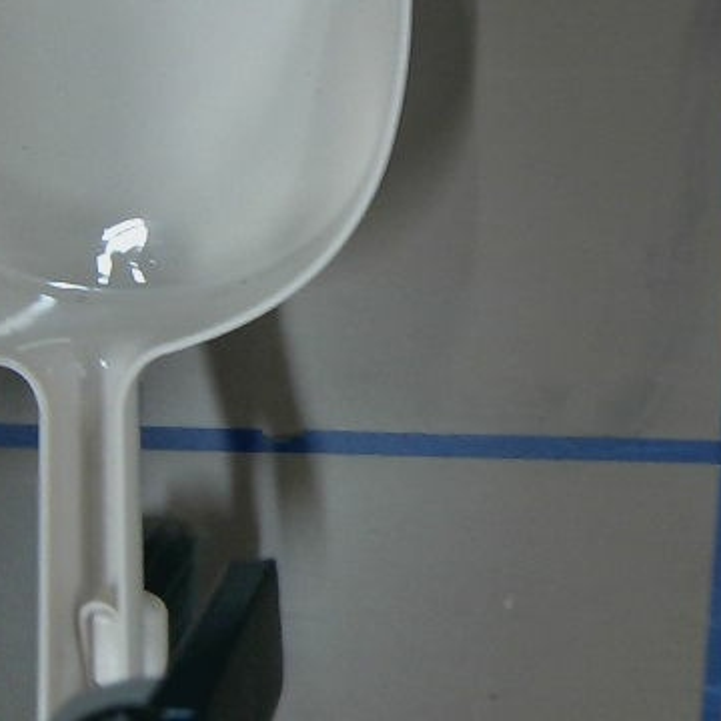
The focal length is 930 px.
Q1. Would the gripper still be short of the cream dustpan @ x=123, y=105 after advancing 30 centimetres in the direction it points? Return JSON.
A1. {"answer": false}

